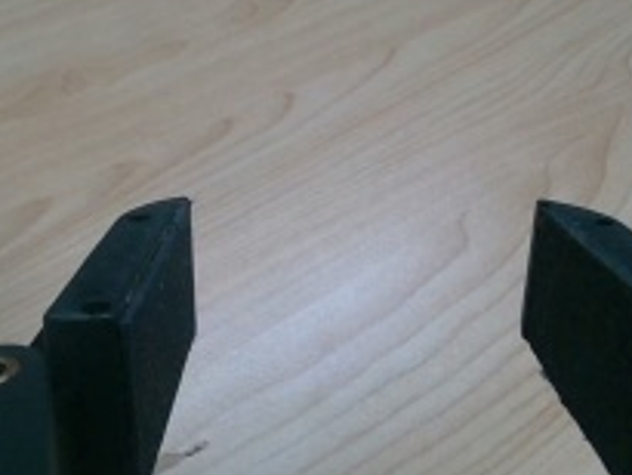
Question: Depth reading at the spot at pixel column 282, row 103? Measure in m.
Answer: It's roughly 0.300 m from the lens.

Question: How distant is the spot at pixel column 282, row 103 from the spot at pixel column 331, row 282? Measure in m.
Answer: My estimate is 0.097 m.

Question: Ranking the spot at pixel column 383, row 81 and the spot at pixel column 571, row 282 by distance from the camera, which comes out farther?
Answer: Probably the spot at pixel column 383, row 81.

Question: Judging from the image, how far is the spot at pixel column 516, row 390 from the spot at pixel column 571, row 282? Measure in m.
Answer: It comes to 0.148 m.

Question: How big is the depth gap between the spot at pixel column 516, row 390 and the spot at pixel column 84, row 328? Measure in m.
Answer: Estimated 0.157 m.

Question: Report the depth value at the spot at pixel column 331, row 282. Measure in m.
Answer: Roughly 0.245 m from the viewpoint.

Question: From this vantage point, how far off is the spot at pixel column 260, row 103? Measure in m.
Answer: About 0.299 m.

